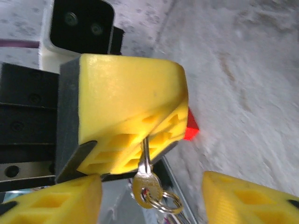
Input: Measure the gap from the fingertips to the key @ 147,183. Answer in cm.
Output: 2.1
